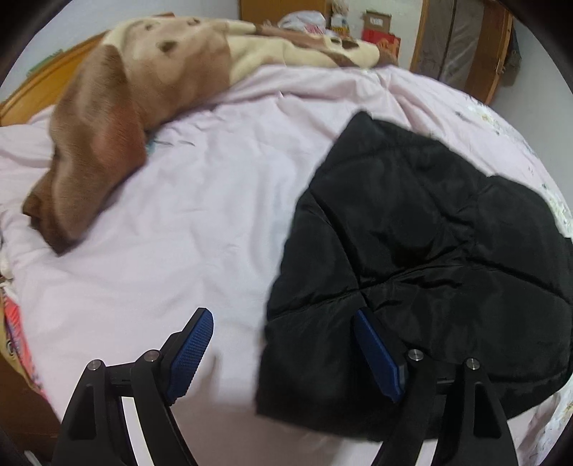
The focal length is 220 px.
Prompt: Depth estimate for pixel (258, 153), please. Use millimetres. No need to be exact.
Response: Around 291 mm.

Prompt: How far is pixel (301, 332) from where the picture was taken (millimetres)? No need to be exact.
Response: Around 115 mm.

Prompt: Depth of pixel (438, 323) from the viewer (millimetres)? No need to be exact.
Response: Around 101 mm.

